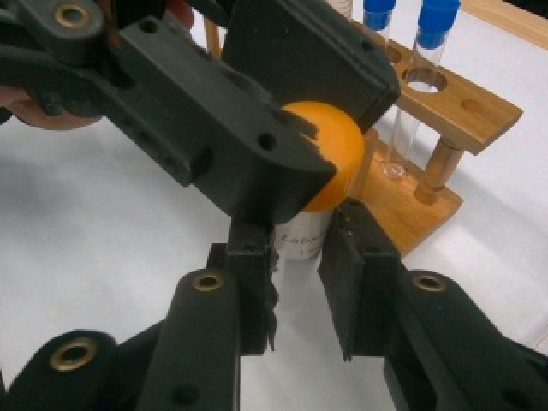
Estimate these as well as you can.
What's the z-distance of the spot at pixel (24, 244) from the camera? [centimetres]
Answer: About 23.4 cm.
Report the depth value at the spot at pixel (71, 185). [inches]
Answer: About 10.3 in.
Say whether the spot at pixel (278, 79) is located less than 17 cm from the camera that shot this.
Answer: Yep.
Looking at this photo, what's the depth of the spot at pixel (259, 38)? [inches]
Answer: About 3.5 in.
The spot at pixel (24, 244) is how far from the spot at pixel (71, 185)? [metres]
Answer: About 0.051 m.
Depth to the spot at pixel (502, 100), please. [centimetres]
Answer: About 18.6 cm.
